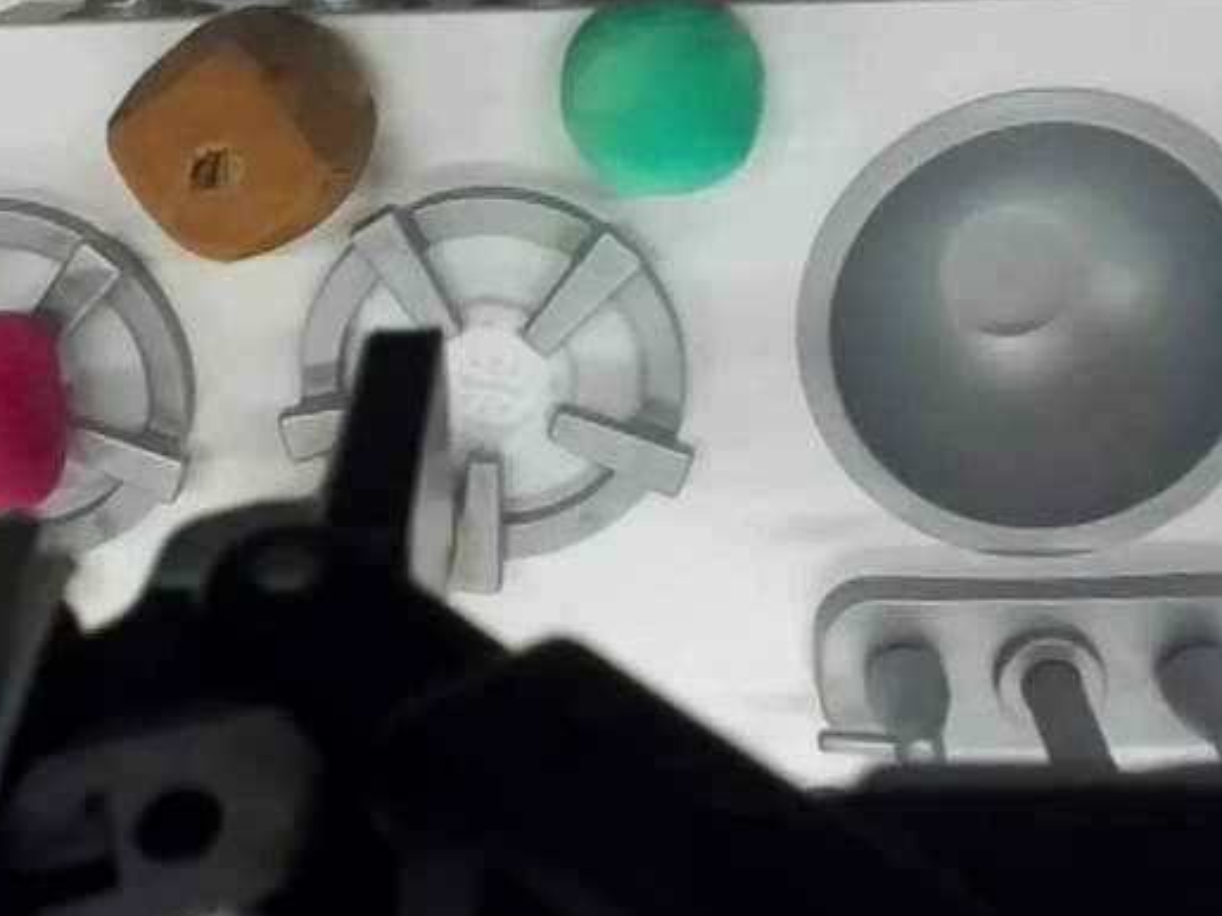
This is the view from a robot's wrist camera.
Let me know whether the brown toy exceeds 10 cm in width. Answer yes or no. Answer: No.
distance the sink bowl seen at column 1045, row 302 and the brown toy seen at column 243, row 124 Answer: Roughly 27.5 cm.
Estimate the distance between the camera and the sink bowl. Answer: Roughly 59.6 cm.
